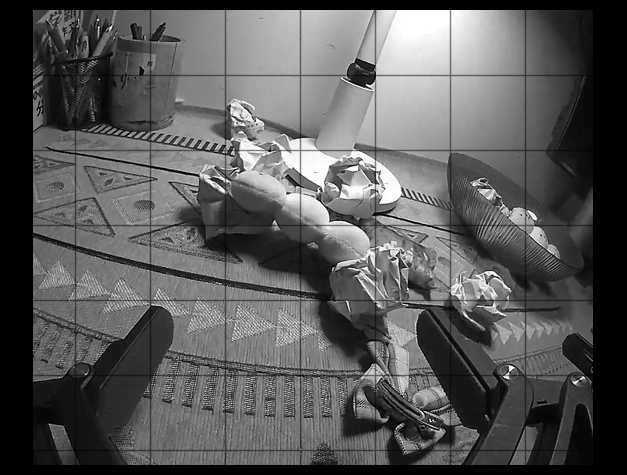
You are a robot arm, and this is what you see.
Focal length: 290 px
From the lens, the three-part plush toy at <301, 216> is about 0.20 m away.
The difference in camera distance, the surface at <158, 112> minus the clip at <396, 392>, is 0.16 m.
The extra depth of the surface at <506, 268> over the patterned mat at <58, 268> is 0.20 m.
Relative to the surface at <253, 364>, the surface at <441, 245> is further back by 0.17 m.
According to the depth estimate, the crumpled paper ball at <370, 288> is 0.17 m from the camera.
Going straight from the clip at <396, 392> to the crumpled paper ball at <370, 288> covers 0.07 m.
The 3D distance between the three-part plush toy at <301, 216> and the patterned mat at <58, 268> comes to 0.18 m.
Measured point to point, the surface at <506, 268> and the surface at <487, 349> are 0.18 m apart.
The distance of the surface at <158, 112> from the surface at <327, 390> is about 0.36 m.
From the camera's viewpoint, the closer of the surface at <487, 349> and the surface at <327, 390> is the surface at <327, 390>.
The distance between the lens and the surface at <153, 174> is 0.25 m.
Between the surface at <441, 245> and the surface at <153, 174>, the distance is 0.32 m.
